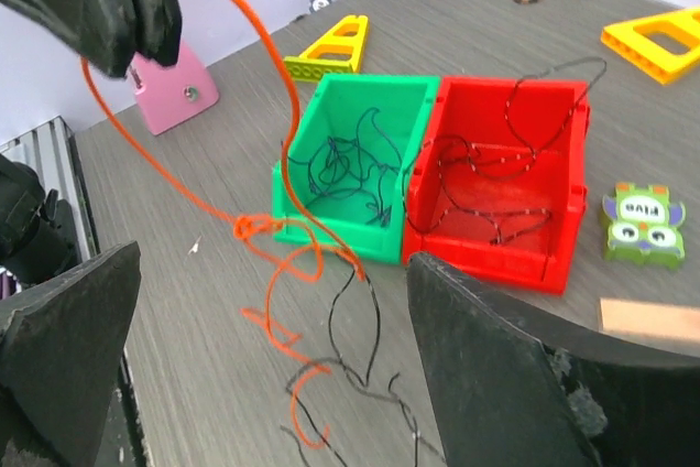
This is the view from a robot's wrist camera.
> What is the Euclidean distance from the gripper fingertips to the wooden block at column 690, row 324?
about 33.8 cm
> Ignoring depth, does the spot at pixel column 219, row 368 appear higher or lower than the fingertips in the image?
lower
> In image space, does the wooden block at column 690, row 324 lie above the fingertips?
no
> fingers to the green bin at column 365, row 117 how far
about 39.1 cm
